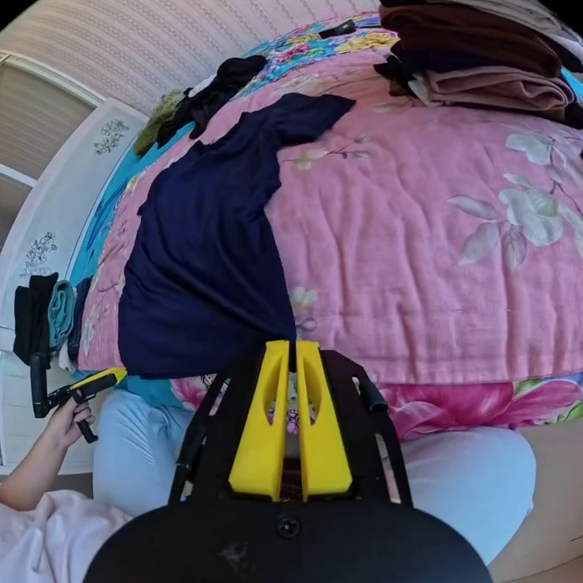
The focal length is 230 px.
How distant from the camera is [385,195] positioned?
0.777 feet

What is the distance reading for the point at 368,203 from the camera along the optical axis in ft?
0.79

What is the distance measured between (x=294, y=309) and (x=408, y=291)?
0.11m

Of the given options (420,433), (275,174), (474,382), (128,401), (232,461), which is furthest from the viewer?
(128,401)

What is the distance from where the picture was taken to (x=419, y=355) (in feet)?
0.58

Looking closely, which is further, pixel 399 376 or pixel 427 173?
pixel 427 173

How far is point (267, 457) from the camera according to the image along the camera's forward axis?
0.184 feet

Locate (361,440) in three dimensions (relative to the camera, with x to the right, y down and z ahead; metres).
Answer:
(0.022, 0.045, 0.060)

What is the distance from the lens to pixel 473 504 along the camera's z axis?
99 millimetres

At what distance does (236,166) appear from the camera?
378 mm

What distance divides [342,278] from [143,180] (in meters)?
0.90

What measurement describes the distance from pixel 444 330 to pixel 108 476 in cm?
53.3

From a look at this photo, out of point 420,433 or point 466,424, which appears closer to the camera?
point 466,424

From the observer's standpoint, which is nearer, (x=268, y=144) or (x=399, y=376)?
(x=399, y=376)

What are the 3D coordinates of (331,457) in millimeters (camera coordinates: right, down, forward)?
(12, 47, 56)

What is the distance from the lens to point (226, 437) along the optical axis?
0.06 metres

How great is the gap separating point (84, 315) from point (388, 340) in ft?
2.88

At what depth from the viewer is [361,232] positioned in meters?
0.23

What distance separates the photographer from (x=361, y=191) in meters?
0.25

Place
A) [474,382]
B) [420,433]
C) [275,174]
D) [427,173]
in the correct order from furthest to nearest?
[275,174] > [427,173] > [420,433] > [474,382]

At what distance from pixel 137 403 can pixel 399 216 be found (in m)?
0.58

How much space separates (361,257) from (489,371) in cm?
15.6

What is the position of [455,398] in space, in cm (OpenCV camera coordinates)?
(14.5, 8.5, 15.9)
